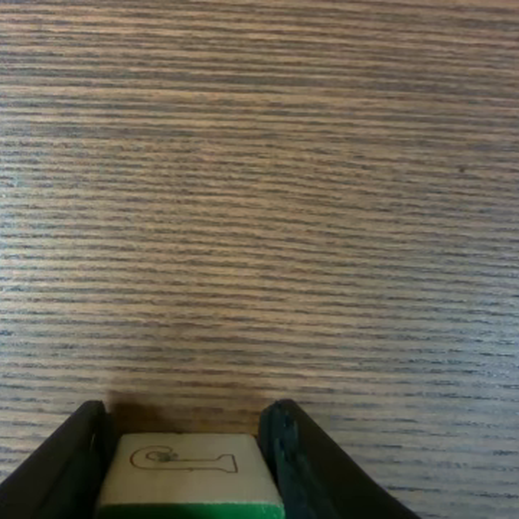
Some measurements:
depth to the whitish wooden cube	8 cm.
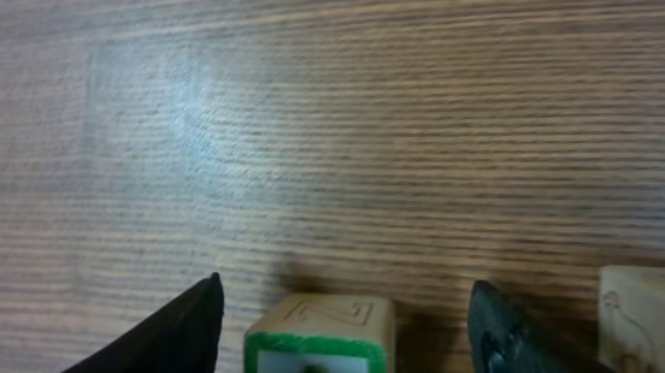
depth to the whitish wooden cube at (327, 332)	8 cm.
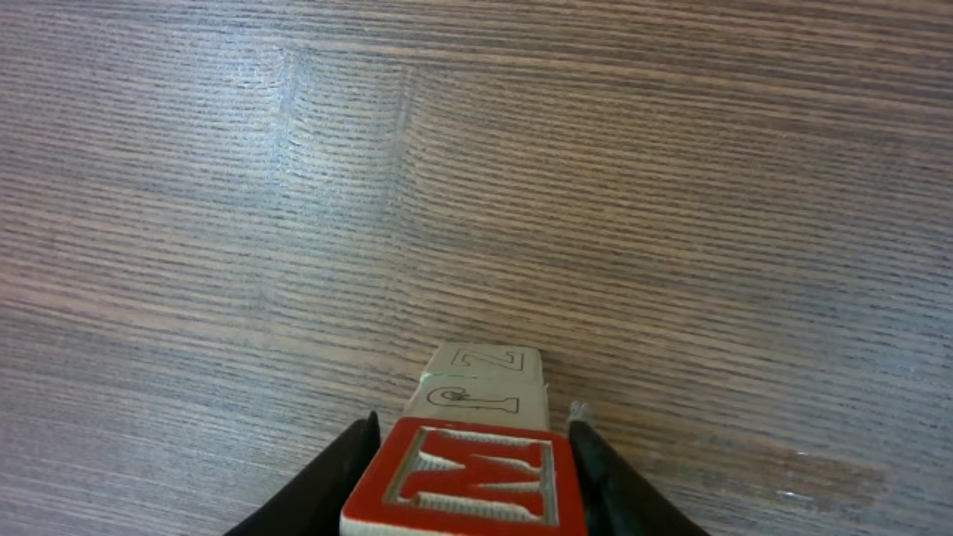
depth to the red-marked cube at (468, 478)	7 cm.
